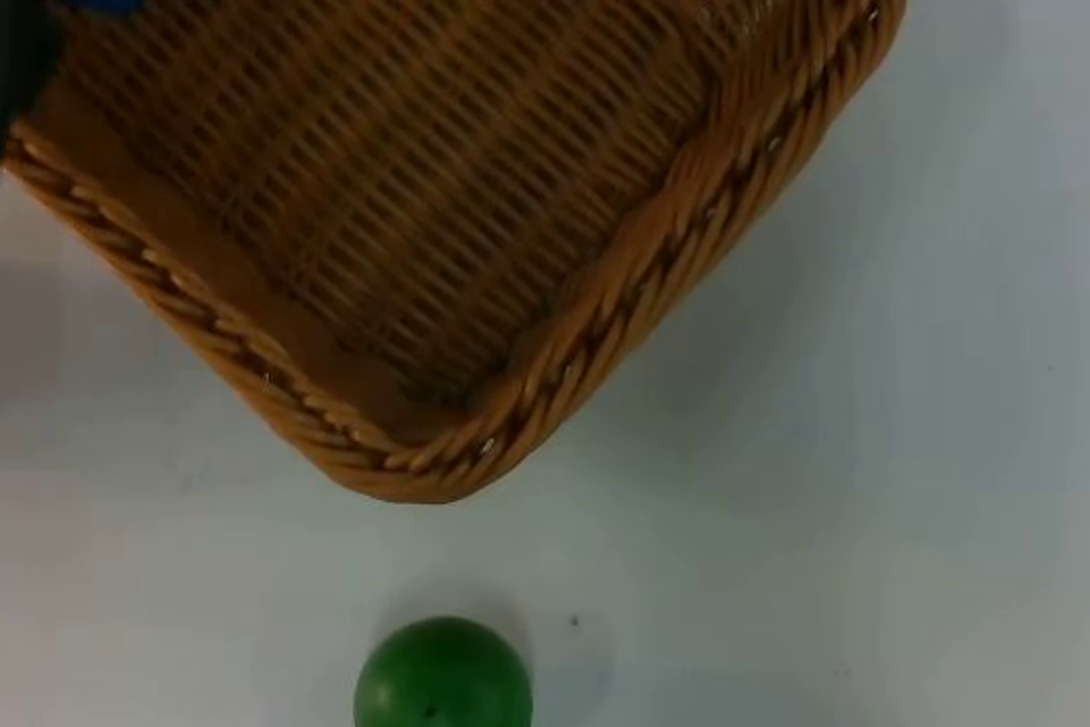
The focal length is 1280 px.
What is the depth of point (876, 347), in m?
0.348
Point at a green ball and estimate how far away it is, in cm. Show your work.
Pixel: (439, 704)
Edge pixels: (353, 716), (532, 691)
Size in the image = sqrt((532 - 353)^2 + (716 - 691)^2) = 181 px
Physical size ≈ 4.3 cm
Depth = focal length * physical size / size in the image = 1280 * 4.3 / 181 = 30.4 cm
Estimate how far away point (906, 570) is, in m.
0.340
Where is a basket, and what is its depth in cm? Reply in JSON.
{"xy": [416, 461], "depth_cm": 27.7}
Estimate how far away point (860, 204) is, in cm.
35.3
